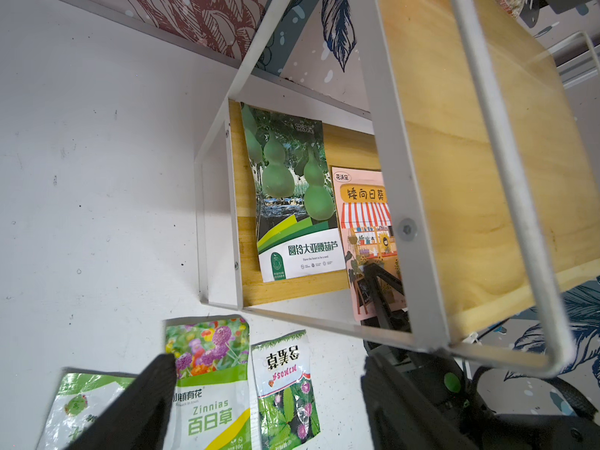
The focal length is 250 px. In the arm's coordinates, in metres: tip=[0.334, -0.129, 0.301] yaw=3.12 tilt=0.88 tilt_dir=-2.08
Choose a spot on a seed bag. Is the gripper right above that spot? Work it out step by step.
Seed bag: pixel (285, 394)
Going straight down, the gripper lands at: (163, 317)
Offset right in the picture ≈ 0.187 m
Offset up in the picture ≈ -0.111 m
Picture right, in the arm's axes = (cos(yaw), sin(yaw)) = (cos(3.12), sin(3.12)) = (-1.000, 0.022)
Picture up, in the arm's axes = (-sin(yaw), cos(yaw)) = (-0.022, -1.000)
Move = offset right * picture right + offset up * picture up = 0.187 * (-1.000, 0.022) + (-0.111) * (-0.022, -1.000) = (-0.185, 0.115) m
New position = tip + move = (0.334, -0.129) + (-0.185, 0.115) = (0.149, -0.014) m
Distance to move = sqrt((-0.185)^2 + 0.115^2) = 0.218 m
Lined up (within 0.02 m)? 0.218 >= 0.02, so no
